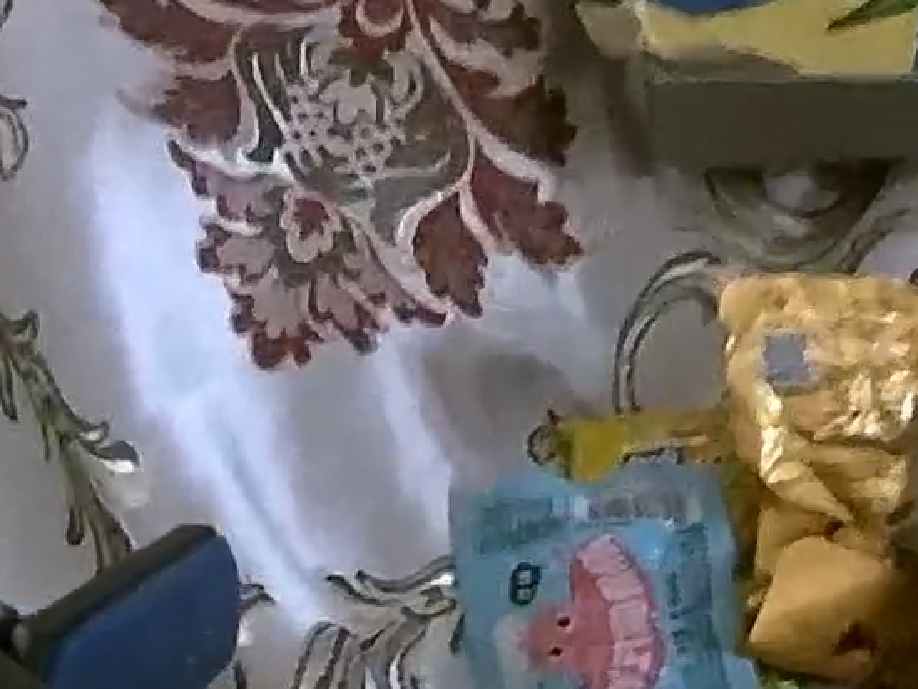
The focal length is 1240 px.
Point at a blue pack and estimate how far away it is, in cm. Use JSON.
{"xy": [602, 627], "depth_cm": 27.0}
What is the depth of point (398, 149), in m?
0.351
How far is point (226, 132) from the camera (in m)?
0.323
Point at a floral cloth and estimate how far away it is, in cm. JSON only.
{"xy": [72, 99], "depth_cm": 29.8}
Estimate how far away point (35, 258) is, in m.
0.281
